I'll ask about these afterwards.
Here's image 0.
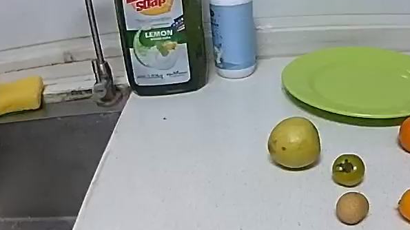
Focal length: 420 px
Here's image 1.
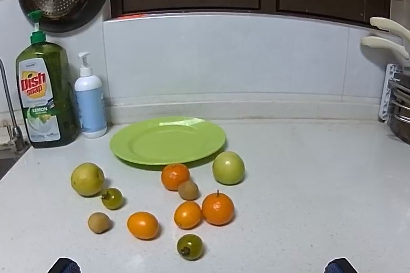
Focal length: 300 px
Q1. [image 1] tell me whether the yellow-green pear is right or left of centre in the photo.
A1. left

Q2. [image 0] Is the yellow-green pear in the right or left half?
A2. right

